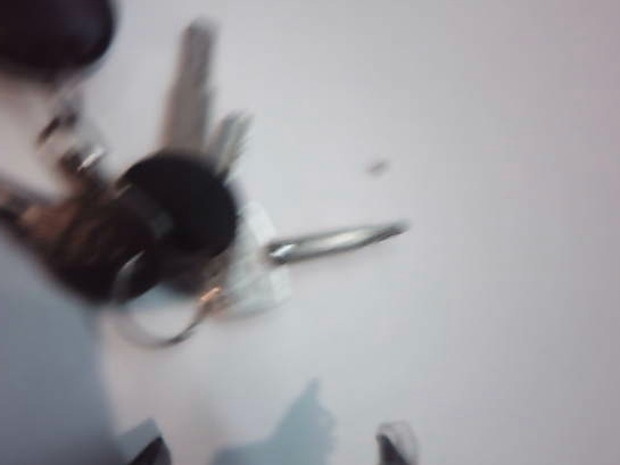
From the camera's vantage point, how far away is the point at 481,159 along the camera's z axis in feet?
0.62

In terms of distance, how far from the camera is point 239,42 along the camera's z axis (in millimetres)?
144

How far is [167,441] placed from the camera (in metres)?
0.12

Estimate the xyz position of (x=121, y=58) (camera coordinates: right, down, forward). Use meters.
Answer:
(-0.045, -0.041, 0.126)

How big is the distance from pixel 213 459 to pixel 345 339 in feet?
0.15

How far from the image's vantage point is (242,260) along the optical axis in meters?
0.13

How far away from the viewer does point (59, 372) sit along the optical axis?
0.11 m

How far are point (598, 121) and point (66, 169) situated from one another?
0.23 meters

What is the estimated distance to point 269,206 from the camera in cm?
14.0

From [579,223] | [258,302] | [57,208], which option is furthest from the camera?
[579,223]

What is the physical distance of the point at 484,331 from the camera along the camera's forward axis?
176mm

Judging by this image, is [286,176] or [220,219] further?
[286,176]

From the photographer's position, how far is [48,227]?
10.6 centimetres

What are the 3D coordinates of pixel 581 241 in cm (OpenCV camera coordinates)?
(11.5, 0.4, 21.6)

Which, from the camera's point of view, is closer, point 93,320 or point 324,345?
point 93,320

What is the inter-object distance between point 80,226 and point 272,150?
0.06m

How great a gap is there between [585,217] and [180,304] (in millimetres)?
180

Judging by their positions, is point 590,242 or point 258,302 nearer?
point 258,302

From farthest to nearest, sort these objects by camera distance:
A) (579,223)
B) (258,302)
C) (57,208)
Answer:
(579,223) > (258,302) > (57,208)

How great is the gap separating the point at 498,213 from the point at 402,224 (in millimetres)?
49

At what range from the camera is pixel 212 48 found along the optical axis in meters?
0.14

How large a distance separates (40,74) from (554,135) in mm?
194

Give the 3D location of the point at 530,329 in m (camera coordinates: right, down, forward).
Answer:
(0.082, 0.036, 0.190)
